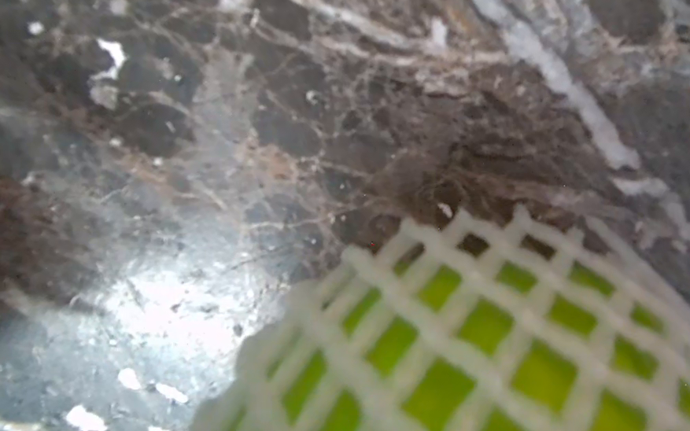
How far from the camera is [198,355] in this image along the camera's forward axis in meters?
0.128

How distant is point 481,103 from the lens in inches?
4.07

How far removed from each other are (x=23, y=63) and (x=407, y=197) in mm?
78

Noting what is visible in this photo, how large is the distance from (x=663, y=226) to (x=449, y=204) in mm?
47

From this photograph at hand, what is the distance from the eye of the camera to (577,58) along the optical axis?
98 mm

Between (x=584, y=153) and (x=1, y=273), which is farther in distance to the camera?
(x=1, y=273)

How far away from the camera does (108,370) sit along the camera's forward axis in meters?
0.132

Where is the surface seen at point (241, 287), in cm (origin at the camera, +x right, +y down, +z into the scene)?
(-2.0, 1.3, 12.2)

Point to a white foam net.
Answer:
[453,402]

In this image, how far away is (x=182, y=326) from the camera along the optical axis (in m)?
0.126

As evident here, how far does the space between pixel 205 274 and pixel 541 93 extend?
7.8 centimetres

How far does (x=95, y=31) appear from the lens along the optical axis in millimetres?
113

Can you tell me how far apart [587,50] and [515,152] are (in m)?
0.024

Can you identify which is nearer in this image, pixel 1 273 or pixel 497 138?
pixel 497 138

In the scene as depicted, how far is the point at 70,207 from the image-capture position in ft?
0.404

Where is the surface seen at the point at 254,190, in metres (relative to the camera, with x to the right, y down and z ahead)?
(-0.017, -0.005, 0.116)

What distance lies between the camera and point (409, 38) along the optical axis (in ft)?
0.336
